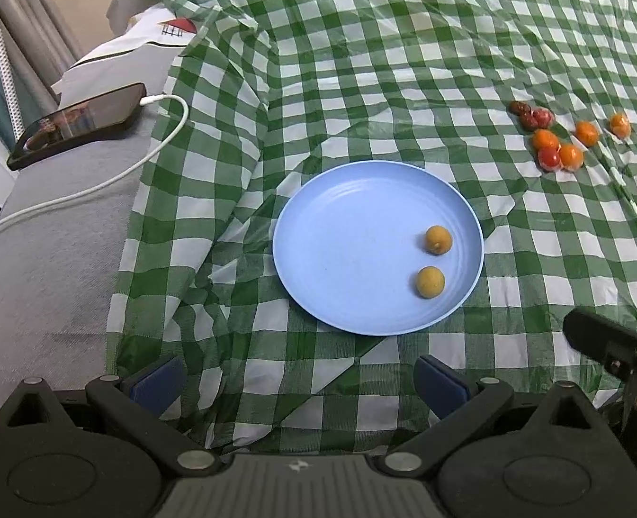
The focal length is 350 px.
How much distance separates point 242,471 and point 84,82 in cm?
47.8

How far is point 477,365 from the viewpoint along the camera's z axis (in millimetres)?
269

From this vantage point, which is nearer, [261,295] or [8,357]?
[8,357]

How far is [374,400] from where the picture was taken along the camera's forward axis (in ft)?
0.861

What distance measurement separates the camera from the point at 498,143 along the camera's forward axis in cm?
40.5

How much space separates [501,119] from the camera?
42.9 cm

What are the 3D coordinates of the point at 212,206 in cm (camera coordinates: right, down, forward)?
(-9.2, -4.7, 29.8)

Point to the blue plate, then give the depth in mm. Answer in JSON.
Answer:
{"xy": [336, 220], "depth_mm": 359}

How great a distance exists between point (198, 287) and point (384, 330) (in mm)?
170

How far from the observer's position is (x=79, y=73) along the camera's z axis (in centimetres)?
33.8

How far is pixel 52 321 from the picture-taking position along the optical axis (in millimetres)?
178

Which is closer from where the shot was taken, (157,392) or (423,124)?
(157,392)

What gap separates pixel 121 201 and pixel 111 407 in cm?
22.3

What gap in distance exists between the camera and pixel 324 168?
1.338ft

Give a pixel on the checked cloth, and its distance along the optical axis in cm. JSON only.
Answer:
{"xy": [360, 74], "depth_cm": 51.6}

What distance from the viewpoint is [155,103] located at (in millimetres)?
311

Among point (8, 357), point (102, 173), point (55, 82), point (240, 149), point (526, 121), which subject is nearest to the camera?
point (8, 357)

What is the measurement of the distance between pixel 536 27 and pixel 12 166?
2.673 ft

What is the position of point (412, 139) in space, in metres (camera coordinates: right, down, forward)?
(0.119, -0.151, 0.419)
